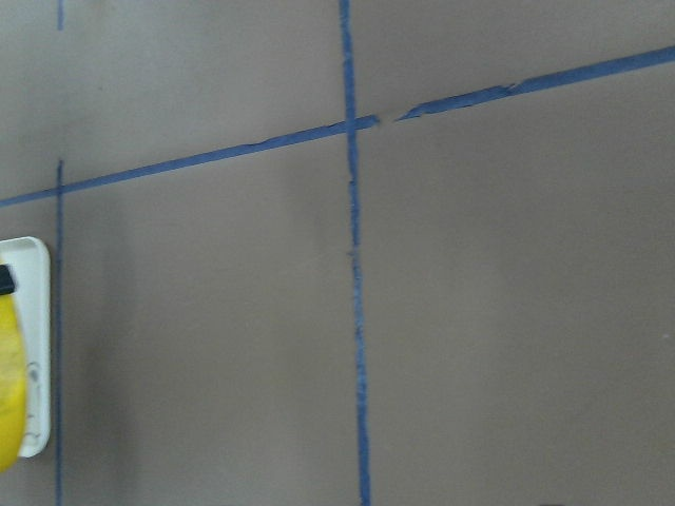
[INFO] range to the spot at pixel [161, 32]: 52.8 cm
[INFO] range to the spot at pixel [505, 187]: 35.5 cm
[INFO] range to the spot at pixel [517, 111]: 35.3 cm
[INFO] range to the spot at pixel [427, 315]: 37.8 cm
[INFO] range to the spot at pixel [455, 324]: 36.8 cm
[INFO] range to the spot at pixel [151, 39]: 53.5 cm
